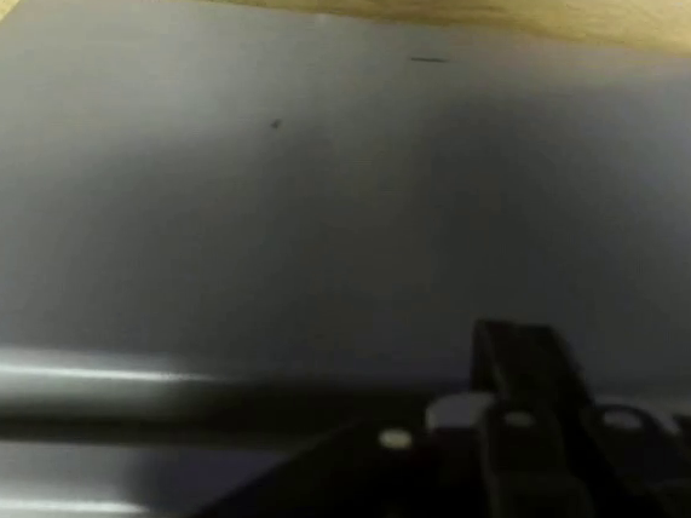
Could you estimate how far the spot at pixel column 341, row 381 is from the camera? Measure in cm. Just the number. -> 15.9
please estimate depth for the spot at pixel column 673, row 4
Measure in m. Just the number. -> 0.458
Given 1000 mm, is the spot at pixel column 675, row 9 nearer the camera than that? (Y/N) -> Y
